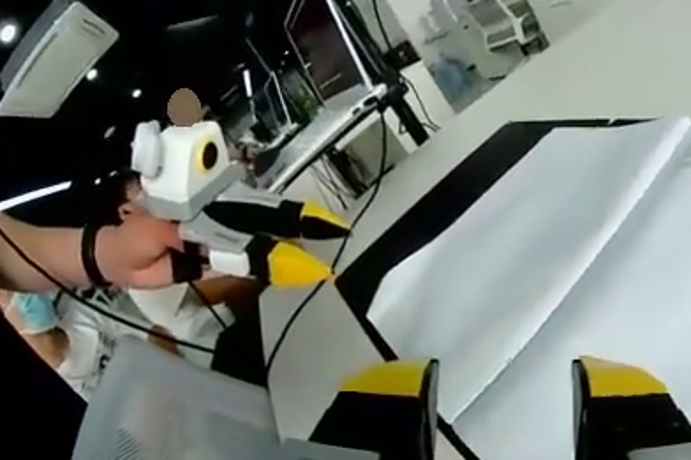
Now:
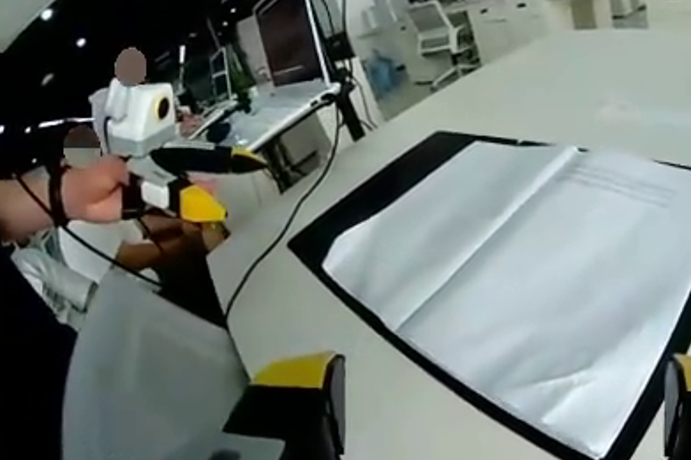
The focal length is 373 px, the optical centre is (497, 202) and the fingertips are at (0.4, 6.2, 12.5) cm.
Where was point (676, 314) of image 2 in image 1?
out of view
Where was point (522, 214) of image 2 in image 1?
[638, 219]
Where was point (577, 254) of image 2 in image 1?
out of view
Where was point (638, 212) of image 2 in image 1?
out of view
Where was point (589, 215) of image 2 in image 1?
out of view
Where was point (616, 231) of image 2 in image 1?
out of view
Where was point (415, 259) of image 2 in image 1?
[492, 297]
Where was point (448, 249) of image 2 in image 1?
[540, 279]
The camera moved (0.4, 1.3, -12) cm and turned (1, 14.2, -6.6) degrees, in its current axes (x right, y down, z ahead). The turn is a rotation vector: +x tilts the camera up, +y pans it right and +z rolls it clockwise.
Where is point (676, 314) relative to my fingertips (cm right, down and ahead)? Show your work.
Match in image 1: out of view, so can't triangulate
Estimated depth ≈ 23.2 cm
Right of the camera ≈ 12.5 cm
Down from the camera ≈ 7.9 cm
Offset = (right, down, depth) - fingertips = (12.5, 7.9, 23.2) - (0.4, 6.2, 12.5) = (12.1, 1.7, 10.7) cm
Between the fingers? no
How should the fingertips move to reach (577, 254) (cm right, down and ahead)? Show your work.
Match in image 1: out of view, so can't triangulate
Estimated depth ≈ 30.4 cm
Right of the camera ≈ 6.7 cm
Down from the camera ≈ 4.4 cm
Offset = (right, down, depth) - fingertips = (6.7, 4.4, 30.4) - (0.4, 6.2, 12.5) = (6.3, -1.8, 17.9) cm
Between the fingers? no
